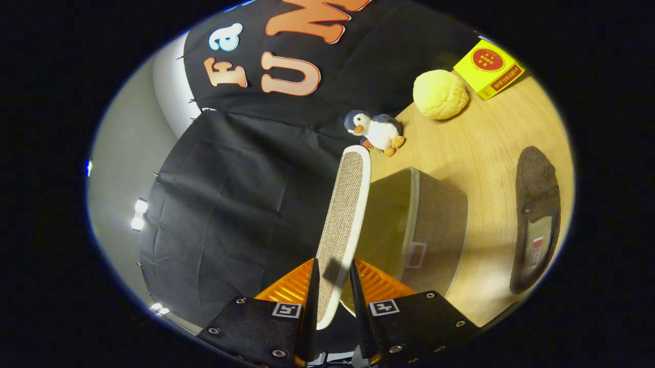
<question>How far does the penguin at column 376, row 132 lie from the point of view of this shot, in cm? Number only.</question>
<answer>53.3</answer>
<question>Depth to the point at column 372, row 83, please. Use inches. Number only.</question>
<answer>21.8</answer>
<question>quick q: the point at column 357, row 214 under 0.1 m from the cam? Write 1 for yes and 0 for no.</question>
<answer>0</answer>
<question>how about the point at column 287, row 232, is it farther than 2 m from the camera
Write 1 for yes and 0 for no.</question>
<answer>0</answer>
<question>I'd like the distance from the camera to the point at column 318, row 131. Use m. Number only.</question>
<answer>1.007</answer>
